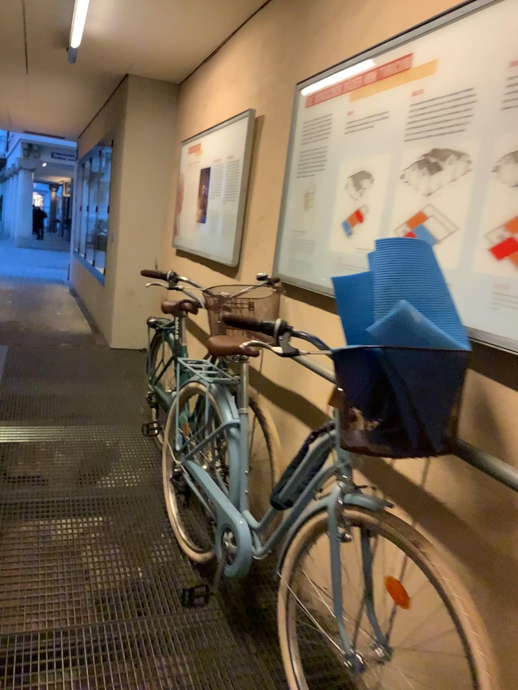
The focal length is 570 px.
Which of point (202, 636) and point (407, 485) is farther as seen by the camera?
point (202, 636)

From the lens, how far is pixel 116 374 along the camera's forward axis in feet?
16.1

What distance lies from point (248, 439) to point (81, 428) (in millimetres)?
1667

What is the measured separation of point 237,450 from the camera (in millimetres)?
2059

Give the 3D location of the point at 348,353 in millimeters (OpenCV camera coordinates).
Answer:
(202, 35, 1287)

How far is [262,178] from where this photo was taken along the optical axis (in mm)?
3143

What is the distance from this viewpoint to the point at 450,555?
60.8 inches

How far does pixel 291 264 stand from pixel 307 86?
0.79 metres

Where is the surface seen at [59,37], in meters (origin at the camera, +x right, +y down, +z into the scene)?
(-1.50, -2.26, 4.32)

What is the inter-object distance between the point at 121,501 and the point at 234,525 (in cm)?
109

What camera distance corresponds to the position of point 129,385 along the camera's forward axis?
15.1ft

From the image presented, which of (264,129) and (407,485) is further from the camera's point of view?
(264,129)

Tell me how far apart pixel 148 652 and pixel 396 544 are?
0.99m

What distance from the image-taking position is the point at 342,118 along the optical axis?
2.21 meters

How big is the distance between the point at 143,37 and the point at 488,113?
3350 mm

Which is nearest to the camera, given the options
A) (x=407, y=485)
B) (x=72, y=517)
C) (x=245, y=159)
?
(x=407, y=485)

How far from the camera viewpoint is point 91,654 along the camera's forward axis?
178cm

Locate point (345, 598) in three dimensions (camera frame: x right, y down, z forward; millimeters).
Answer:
(244, 729, 1598)

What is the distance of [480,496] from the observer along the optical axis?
1479 millimetres

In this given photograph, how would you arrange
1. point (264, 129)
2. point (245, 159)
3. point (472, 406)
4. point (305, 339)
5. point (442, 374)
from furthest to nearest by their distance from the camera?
point (245, 159)
point (264, 129)
point (305, 339)
point (472, 406)
point (442, 374)

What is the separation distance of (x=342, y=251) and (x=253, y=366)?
0.78 meters

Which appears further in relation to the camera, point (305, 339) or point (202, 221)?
point (202, 221)

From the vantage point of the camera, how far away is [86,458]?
3164 millimetres
